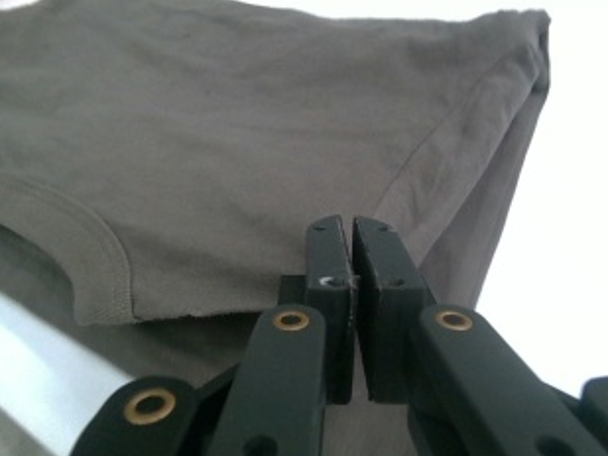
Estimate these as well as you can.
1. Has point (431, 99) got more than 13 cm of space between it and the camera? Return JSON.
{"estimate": true}
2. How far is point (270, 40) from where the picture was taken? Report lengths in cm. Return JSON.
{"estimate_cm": 23.6}
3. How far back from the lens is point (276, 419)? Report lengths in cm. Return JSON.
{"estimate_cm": 5.1}
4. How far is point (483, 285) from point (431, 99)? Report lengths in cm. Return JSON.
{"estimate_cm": 8.7}
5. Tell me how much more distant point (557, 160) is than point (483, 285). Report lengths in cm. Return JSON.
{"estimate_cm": 3.4}
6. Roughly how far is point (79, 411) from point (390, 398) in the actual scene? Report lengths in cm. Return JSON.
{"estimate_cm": 10.1}
